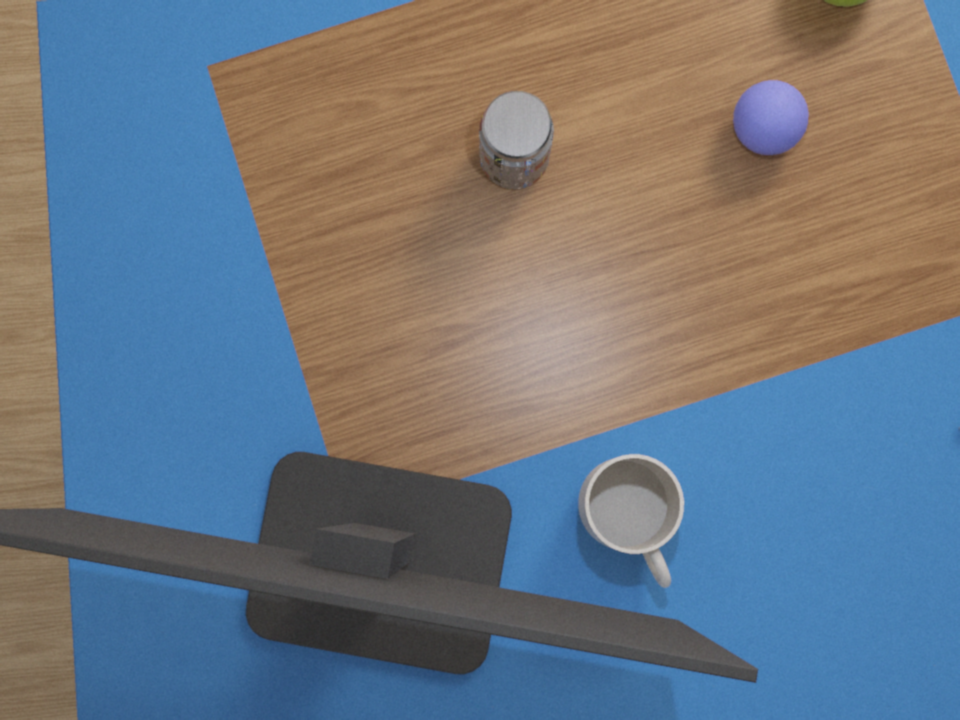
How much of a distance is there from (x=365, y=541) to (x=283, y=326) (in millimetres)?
352

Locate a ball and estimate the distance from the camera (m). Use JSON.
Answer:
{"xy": [770, 117], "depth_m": 1.153}

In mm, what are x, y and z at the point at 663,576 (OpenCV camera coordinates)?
(155, 183, 1106)

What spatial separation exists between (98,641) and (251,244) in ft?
1.260

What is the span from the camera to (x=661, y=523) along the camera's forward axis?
1176 millimetres

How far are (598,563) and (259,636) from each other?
31.0cm

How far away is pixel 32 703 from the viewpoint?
1.843 meters

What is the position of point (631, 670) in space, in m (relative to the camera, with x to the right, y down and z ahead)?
(0.135, 0.277, 1.166)

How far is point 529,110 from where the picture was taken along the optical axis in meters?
1.113

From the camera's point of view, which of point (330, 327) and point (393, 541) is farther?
point (330, 327)

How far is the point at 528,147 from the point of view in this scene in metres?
1.109

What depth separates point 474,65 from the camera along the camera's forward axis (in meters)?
1.227

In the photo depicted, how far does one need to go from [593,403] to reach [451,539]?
0.178m

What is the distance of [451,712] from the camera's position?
45.78 inches

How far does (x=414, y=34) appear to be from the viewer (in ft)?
4.036

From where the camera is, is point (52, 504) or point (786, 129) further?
point (52, 504)

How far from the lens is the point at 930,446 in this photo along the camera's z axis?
118.6cm

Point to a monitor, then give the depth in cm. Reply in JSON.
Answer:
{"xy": [367, 574], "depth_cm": 90.0}

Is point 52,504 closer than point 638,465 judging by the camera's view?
No
